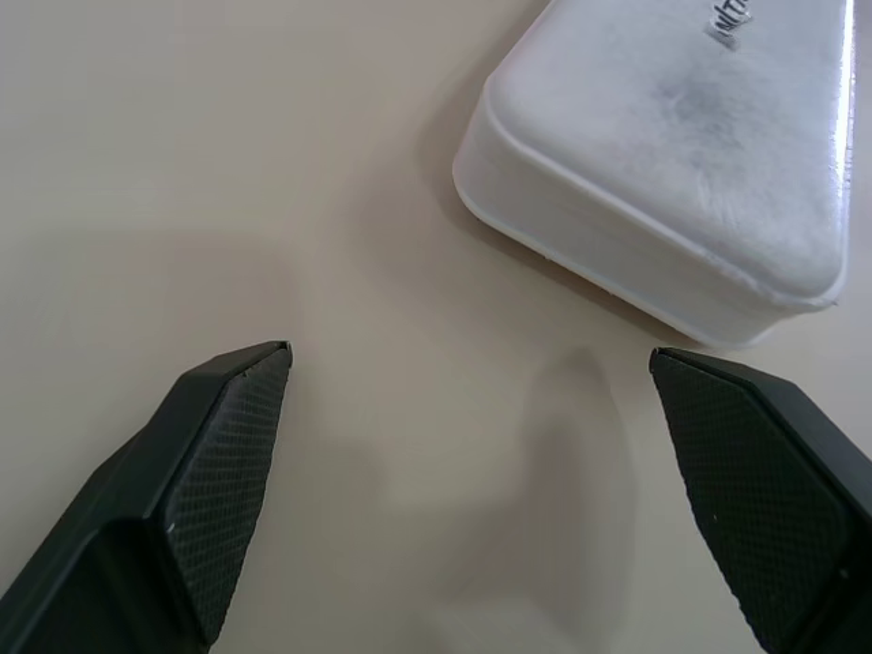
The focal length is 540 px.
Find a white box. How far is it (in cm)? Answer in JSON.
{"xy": [671, 162], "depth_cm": 10.3}
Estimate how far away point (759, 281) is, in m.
0.103
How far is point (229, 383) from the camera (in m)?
0.075
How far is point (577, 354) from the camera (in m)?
0.123
